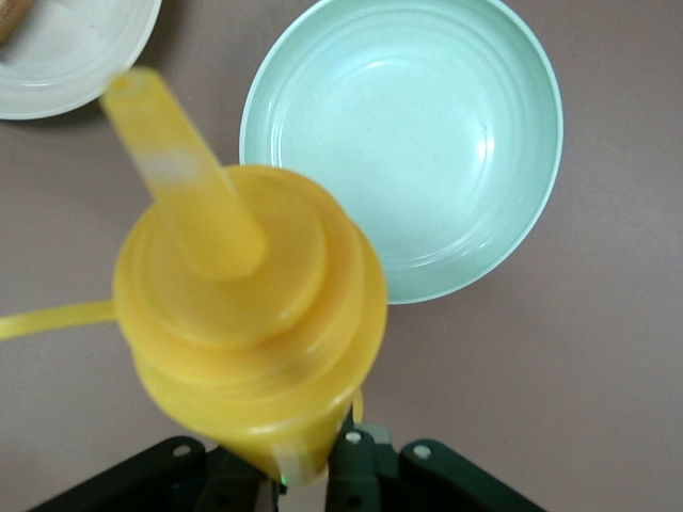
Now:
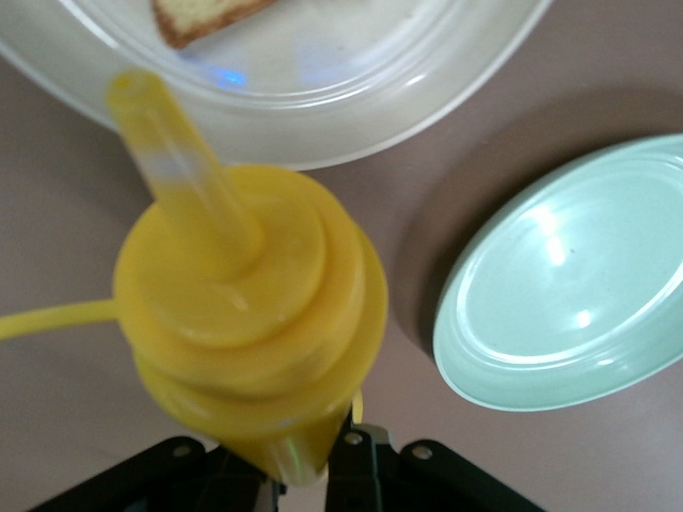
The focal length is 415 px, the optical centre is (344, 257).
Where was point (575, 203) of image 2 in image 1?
[334, 81]
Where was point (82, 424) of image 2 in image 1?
[62, 385]
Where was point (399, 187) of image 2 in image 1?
[188, 114]
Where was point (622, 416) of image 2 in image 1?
[587, 315]
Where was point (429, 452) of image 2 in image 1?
on the gripper
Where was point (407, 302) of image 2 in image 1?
hidden
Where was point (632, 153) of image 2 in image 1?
[326, 16]
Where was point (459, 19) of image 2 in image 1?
out of view
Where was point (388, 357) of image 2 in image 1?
hidden
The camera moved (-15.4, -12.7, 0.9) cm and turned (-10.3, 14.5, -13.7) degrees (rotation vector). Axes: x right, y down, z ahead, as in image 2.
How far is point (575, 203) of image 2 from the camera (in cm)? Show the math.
Match in image 1: (334, 81)
Lens distortion: small
With the camera's turn undone = (334, 81) rotated by (10.3, -14.5, 13.7) degrees = (278, -32)
Parallax in x = 278 - 575 = -297 px
Pixels from centre = 278 - 344 = -66 px
Depth = (focal length * move right - pixels from centre * move ahead) / parallax = (415 * (-15.4) - (-66) * 0.9) / (-297) = (-6391 - (-59.4)) / (-297) = -6331.6 / (-297) = 21.3 cm
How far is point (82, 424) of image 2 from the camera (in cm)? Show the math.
Match in image 1: (62, 385)
Lens distortion: small
With the camera's turn undone = (62, 385) rotated by (10.3, -14.5, 13.7) degrees = (-136, 230)
Parallax in x = -136 - 82 = -218 px
Pixels from centre = -136 - 344 = -480 px
Depth = (focal length * move right - pixels from centre * move ahead) / parallax = (415 * (-15.4) - (-480) * 0.9) / (-218) = (-6391 - (-432)) / (-218) = -5959 / (-218) = 27.3 cm
